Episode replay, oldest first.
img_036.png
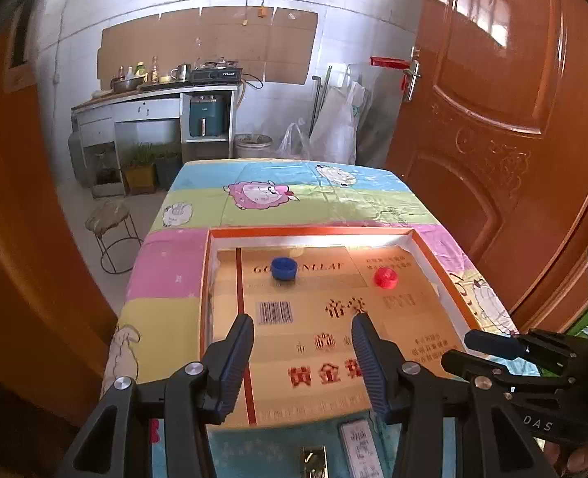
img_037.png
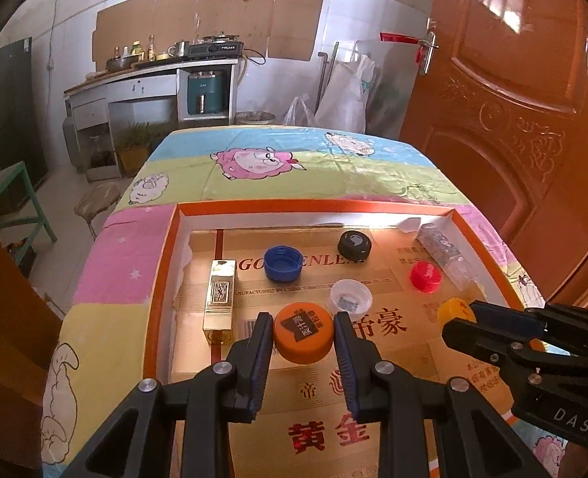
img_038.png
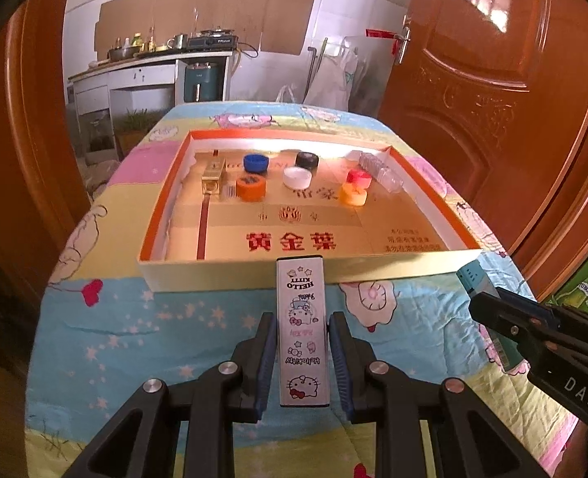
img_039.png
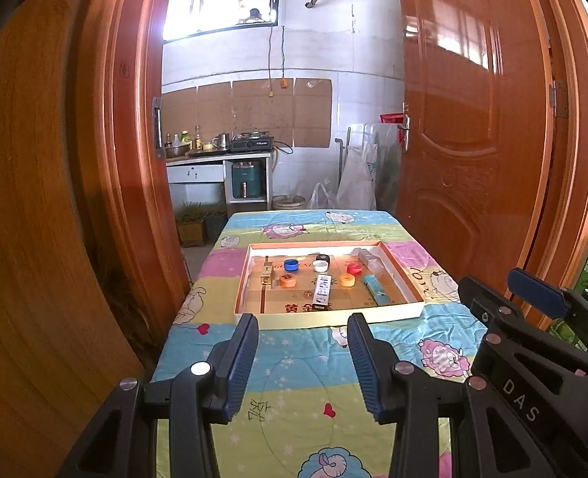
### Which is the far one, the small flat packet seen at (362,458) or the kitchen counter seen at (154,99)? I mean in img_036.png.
the kitchen counter

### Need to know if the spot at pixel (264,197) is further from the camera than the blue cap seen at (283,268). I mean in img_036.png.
yes

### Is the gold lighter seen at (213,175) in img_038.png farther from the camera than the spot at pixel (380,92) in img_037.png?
no

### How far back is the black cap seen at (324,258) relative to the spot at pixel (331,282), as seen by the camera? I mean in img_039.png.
7.0 cm

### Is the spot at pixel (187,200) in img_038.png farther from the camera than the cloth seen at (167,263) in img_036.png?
no

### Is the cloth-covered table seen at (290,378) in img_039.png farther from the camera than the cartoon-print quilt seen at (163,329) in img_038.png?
yes

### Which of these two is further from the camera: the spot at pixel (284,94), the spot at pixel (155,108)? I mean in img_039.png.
the spot at pixel (284,94)

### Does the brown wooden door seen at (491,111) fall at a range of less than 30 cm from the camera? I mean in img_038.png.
no

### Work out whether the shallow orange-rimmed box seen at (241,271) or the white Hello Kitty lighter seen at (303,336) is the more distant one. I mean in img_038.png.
the shallow orange-rimmed box

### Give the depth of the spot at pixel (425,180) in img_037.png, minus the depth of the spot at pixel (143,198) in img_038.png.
15.7 cm

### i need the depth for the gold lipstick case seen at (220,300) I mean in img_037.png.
15.2 cm

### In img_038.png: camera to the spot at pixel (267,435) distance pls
10.7 cm

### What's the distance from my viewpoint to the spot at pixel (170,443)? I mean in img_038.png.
5.1 cm

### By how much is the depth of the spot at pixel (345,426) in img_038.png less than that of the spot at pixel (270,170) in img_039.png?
181.0 cm

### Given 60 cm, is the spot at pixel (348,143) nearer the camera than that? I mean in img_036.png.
no

